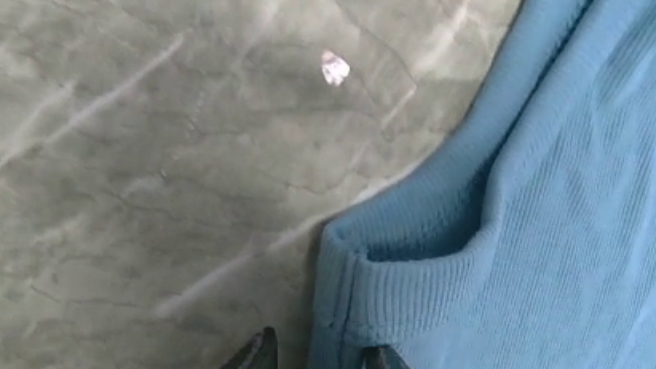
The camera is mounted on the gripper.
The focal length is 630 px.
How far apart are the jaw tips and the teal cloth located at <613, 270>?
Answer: ~109 millimetres
